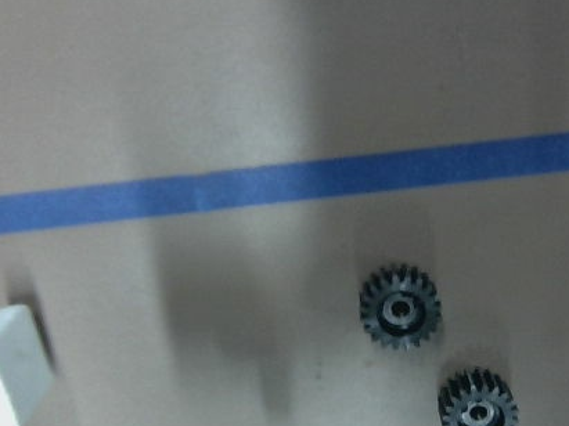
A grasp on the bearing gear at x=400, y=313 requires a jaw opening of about 2.1 cm.
